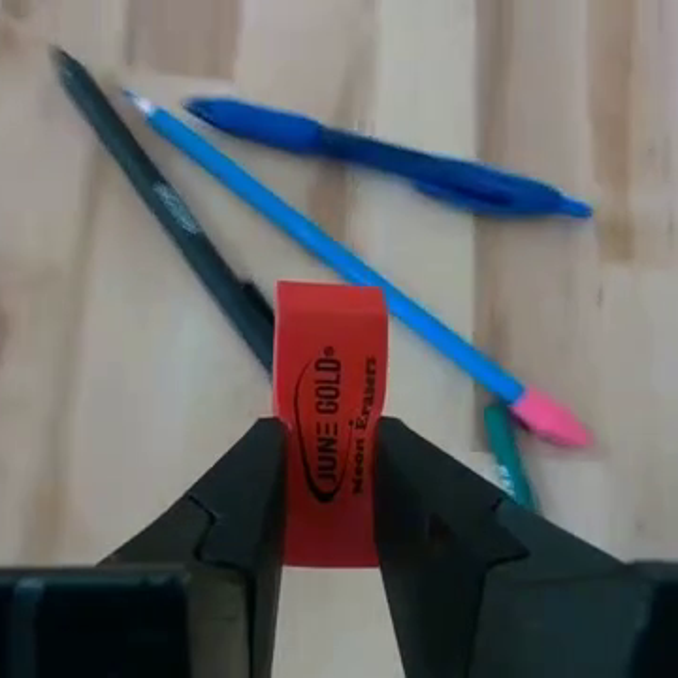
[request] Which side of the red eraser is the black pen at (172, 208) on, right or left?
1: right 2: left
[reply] 2
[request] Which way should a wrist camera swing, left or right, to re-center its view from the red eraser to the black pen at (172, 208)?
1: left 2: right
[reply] 1
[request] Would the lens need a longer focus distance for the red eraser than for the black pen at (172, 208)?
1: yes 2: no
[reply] 2
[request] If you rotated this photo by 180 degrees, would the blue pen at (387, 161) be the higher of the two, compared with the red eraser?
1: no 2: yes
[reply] 1
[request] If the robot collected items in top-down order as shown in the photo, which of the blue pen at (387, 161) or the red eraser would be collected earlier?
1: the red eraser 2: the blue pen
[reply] 2
